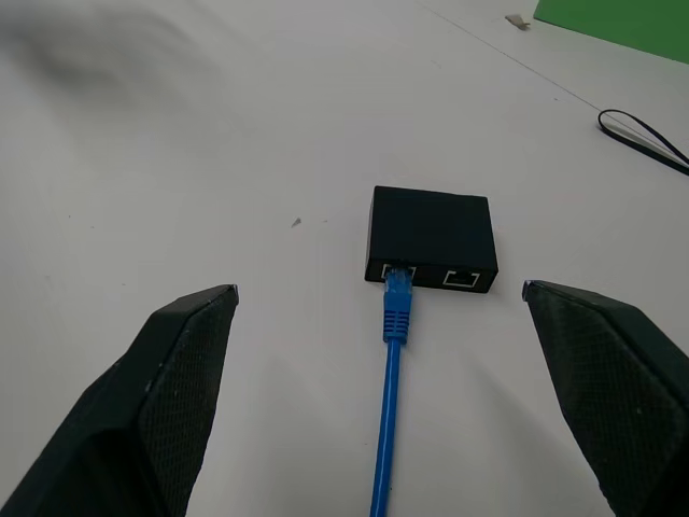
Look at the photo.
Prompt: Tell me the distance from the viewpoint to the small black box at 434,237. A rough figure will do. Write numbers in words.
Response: nineteen centimetres

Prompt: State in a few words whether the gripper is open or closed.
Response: It is open

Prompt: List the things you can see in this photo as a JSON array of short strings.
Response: ["black box with ports", "blue cable", "black gripper fingers", "black loop of cord", "green flat object", "white surface"]

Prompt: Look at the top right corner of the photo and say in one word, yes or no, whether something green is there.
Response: Yes

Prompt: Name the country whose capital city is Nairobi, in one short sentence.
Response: Nairobi is the capital of Kenya.

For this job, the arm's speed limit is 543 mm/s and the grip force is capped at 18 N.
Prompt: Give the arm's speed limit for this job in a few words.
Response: 543 mm/s

